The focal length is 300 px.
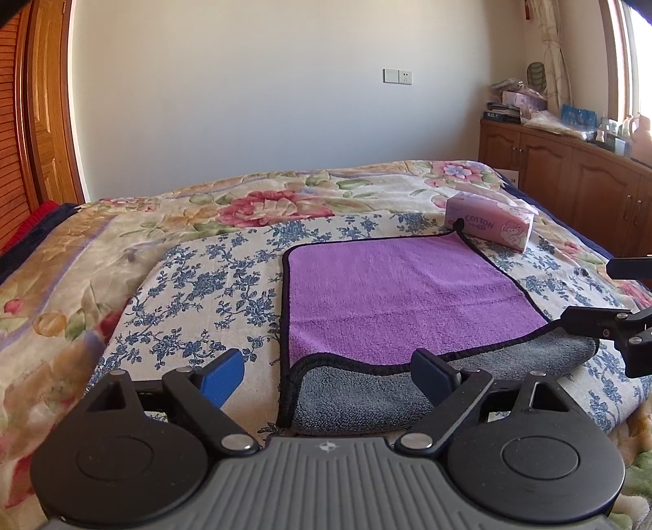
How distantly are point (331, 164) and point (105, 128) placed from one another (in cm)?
131.6

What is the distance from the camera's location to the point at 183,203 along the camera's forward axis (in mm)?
719

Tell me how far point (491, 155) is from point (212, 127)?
155.9cm

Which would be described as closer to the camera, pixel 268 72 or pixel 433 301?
pixel 433 301

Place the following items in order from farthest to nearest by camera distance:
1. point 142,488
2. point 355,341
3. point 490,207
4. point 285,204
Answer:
point 285,204, point 490,207, point 355,341, point 142,488

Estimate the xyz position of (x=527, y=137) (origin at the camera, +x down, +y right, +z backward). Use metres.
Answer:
(-0.727, 0.999, -1.153)

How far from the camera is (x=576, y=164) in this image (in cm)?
89.4

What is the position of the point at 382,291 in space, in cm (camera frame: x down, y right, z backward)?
(1.0, 5.8, -32.4)

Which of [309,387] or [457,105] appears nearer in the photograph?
[309,387]

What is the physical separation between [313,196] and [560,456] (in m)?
0.720

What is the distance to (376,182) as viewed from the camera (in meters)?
0.789

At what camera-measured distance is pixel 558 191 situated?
1.045 metres

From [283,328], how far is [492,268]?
0.278 meters

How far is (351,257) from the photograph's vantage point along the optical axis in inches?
15.45

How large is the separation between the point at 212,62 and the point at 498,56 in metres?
1.667

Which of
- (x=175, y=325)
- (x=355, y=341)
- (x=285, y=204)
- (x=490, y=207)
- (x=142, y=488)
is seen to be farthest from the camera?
(x=285, y=204)

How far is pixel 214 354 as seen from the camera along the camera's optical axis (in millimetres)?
250

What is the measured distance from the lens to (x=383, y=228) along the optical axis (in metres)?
0.489

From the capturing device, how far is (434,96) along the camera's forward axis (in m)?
1.401

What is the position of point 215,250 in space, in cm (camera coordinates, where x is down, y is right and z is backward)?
(-5.0, -17.5, -44.5)

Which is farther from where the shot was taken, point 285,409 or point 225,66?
point 225,66

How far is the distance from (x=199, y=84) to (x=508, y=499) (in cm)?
169.1

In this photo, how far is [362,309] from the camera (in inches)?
11.63
